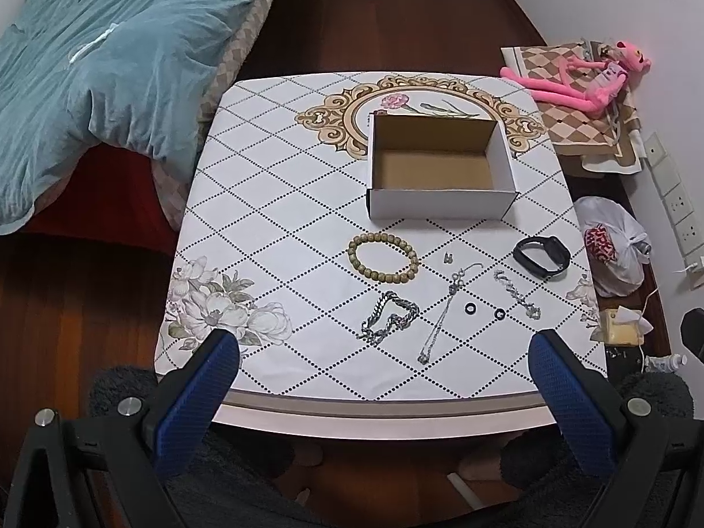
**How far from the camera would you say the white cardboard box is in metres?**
0.494 metres

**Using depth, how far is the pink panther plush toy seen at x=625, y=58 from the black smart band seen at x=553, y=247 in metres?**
0.749 metres

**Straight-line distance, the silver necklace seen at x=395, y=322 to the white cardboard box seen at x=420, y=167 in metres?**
0.222 metres

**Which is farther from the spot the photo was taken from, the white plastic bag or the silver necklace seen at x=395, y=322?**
the white plastic bag

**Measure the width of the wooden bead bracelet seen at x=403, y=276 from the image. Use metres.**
0.083 metres

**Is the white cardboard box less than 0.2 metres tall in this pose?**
yep

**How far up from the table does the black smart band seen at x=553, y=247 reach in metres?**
0.017 metres

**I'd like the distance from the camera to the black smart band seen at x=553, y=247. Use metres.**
0.435 metres

